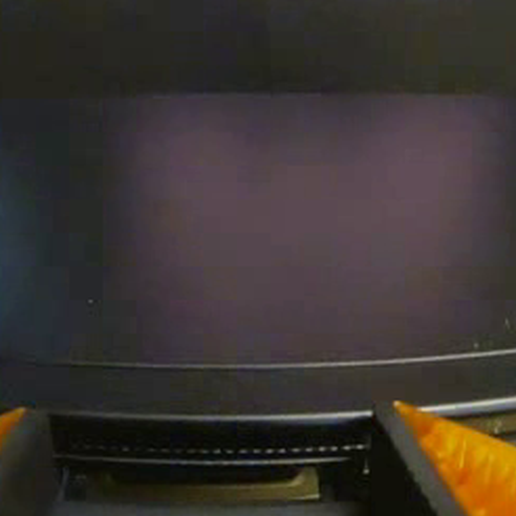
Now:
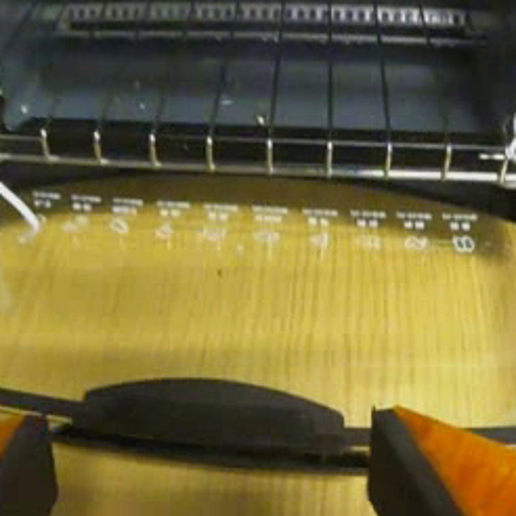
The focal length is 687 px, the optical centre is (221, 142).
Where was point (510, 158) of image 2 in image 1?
out of view
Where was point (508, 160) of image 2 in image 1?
out of view
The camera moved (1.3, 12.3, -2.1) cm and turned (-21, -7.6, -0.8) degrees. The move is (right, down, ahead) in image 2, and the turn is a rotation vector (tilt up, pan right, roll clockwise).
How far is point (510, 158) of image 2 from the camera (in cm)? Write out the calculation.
In image 1: out of view, so can't triangulate
Depth ~ 24.8 cm
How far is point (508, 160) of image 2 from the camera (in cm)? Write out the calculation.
In image 1: out of view, so can't triangulate
Depth ~ 24.9 cm
